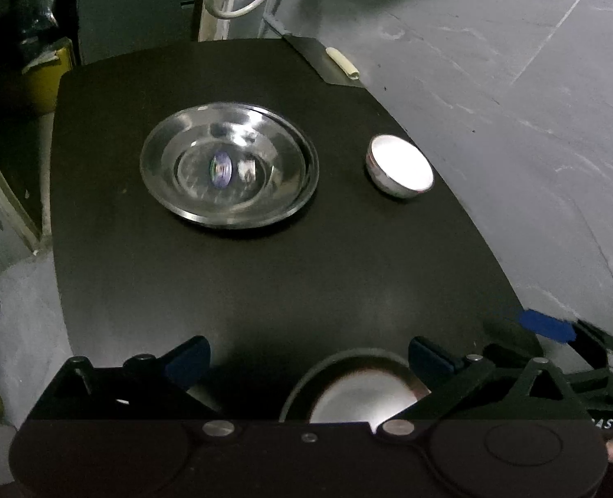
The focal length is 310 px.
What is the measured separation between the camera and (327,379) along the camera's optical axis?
177 mm

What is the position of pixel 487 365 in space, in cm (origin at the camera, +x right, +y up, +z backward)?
(6.0, -3.7, -8.3)

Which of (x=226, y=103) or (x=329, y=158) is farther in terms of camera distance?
(x=329, y=158)

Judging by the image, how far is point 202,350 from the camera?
130 mm

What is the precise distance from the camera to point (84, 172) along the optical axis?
9.91 inches

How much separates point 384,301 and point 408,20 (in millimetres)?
407

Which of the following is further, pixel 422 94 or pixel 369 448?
pixel 422 94

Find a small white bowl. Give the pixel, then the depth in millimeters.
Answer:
[400,167], 340 millimeters

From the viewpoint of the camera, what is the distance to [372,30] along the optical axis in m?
0.407

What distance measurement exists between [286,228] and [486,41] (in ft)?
1.132

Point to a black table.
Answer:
(265,279)

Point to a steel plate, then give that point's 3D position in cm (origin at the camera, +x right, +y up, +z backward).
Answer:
(229, 166), at (-7.6, 8.2, -29.2)

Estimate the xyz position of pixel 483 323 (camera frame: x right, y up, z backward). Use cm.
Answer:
(20.3, -8.4, -30.5)

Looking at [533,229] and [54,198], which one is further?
[533,229]

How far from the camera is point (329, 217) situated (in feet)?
1.015

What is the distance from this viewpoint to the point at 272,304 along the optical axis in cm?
24.9

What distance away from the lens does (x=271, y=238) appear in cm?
27.8

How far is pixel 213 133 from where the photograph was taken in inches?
11.77

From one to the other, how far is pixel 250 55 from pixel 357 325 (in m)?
0.444

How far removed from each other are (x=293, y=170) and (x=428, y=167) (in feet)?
0.561
